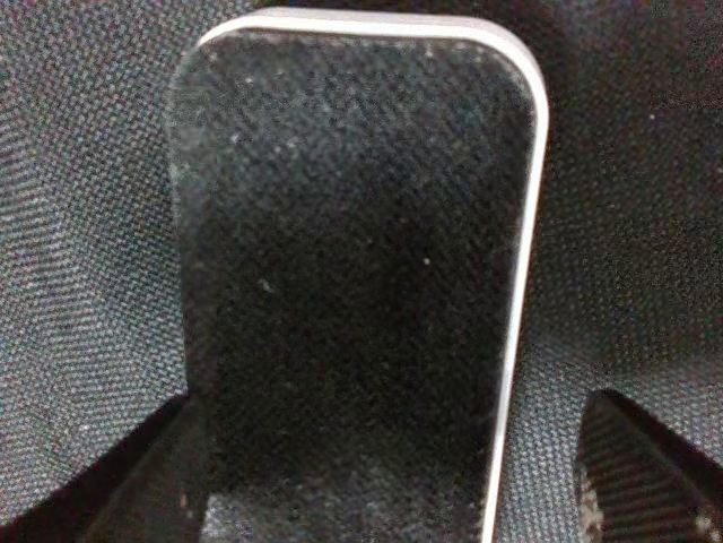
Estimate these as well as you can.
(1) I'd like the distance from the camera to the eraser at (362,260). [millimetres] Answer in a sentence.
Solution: The distance between the lens and the eraser at (362,260) is 119 mm.
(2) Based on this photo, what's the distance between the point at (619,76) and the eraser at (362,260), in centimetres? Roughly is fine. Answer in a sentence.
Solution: A straight line from the point at (619,76) to the eraser at (362,260) would be 6 cm long.
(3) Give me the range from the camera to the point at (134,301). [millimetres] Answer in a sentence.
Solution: From the lens, the point at (134,301) is about 148 mm away.
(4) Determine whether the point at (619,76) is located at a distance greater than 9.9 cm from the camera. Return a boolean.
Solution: true
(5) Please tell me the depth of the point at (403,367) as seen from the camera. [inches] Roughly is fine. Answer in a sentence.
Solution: The z-distance from the camera to the point at (403,367) is 5 in.
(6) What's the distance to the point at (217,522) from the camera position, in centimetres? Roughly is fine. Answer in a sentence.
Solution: The point at (217,522) has a depth from the camera of 14 cm.
